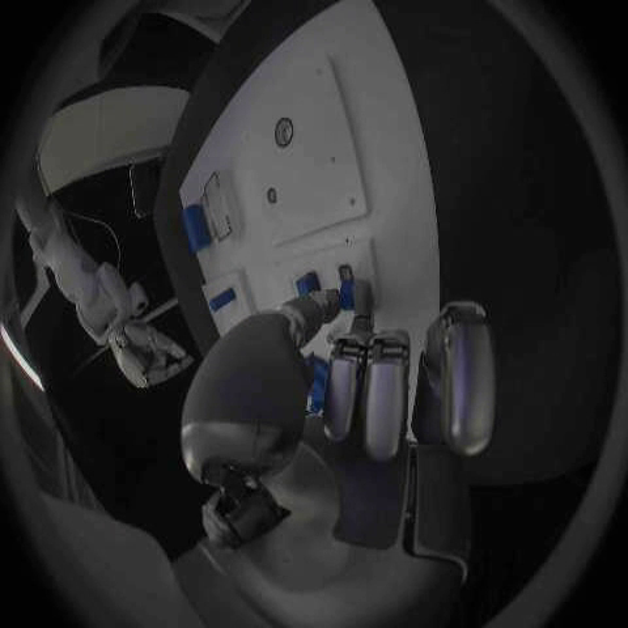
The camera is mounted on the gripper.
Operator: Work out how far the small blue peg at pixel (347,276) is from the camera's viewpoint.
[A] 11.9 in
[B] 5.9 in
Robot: [B]
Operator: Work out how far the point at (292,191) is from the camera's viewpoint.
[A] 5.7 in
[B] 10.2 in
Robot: [A]
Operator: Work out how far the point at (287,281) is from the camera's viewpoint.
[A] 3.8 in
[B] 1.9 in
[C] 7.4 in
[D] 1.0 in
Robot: [C]
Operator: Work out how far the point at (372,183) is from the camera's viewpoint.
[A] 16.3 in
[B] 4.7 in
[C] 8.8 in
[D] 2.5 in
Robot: [B]
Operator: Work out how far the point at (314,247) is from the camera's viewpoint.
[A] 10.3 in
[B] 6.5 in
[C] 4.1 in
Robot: [B]
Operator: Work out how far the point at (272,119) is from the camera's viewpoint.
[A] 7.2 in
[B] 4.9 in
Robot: [B]
